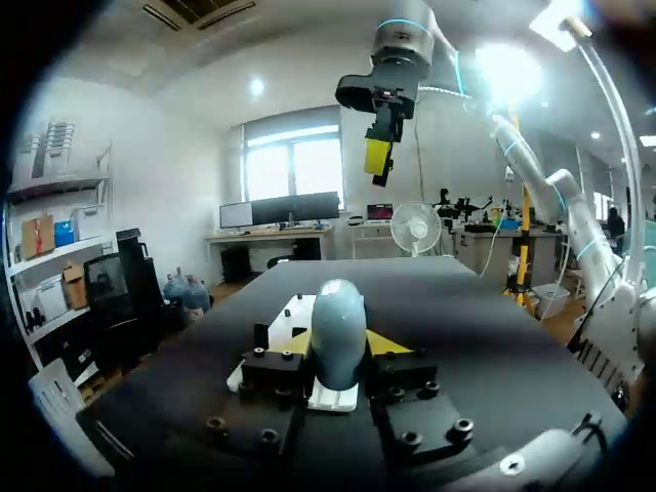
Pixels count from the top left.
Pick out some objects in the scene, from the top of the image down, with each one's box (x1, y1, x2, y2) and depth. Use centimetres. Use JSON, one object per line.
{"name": "black computer monitor", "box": [293, 192, 339, 220], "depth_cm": 258.0}
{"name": "black computer monitor", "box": [251, 197, 294, 224], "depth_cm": 266.3}
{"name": "white electric fan", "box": [391, 202, 442, 257], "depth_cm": 118.1}
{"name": "white desk", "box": [348, 221, 394, 259], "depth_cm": 249.4}
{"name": "white desk", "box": [206, 227, 334, 259], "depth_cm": 228.5}
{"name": "blue water jug", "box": [163, 266, 187, 304], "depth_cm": 162.8}
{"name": "blue water jug", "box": [183, 276, 210, 319], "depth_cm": 164.9}

